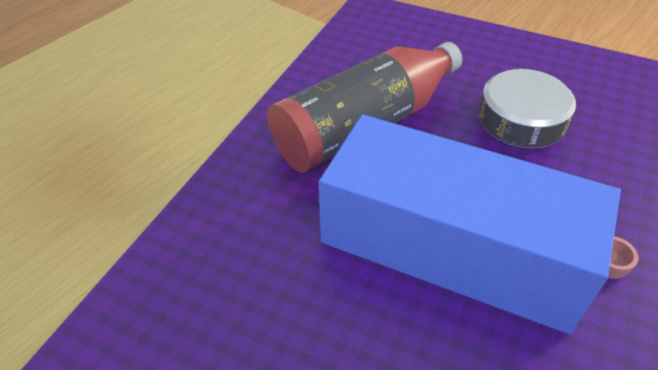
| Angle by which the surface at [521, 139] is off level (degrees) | 90° |
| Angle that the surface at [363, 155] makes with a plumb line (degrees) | 90° |
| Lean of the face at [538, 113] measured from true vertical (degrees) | 90° |
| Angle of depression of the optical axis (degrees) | 48° |
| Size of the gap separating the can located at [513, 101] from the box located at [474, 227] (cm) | 9.3 centimetres |
